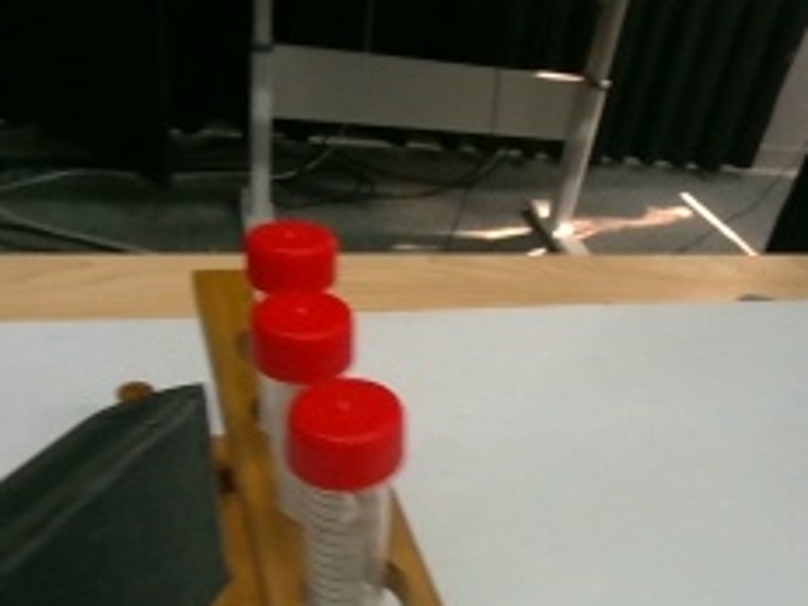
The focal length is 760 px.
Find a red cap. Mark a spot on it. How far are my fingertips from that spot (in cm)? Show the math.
Where the fingertips would meet: pixel (571, 440), depth ≈ 11.4 cm
Red cap: pixel (344, 446), depth ≈ 12.7 cm
Ahead = object depth - fingertip depth = 12.7 - 11.4 = 1.3 cm
Right of the fingertips ≈ -3.7 cm
Down from the fingertips ≈ 0.2 cm
Distance = √(ahead² + right² + down²) = √(1.3² + (-3.7)² + 0.2²) = 3.9 cm
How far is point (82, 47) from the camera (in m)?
1.46
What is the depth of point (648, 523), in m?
0.32
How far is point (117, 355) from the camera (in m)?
0.33
